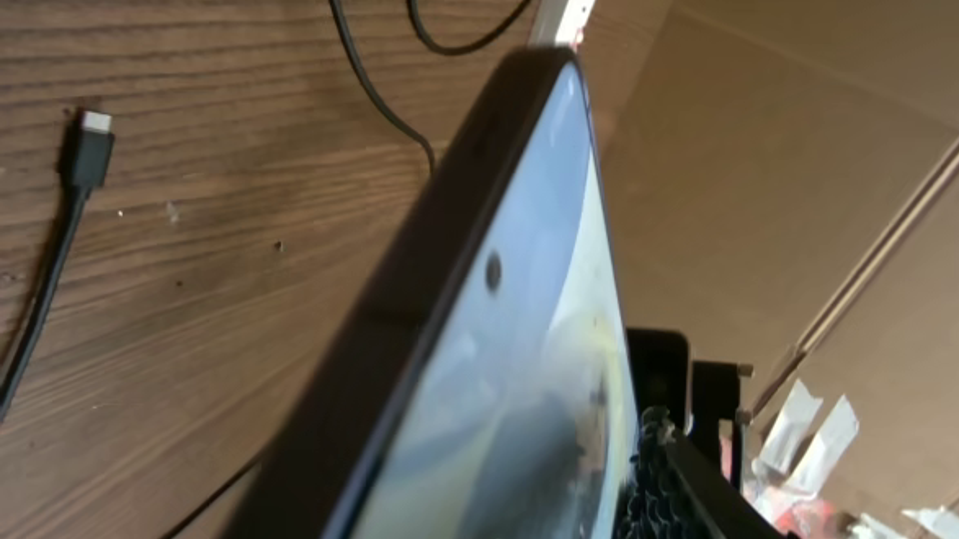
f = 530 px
Q1. How far are the tips of the gripper jaws from the phone?
A1. 4.3 cm.

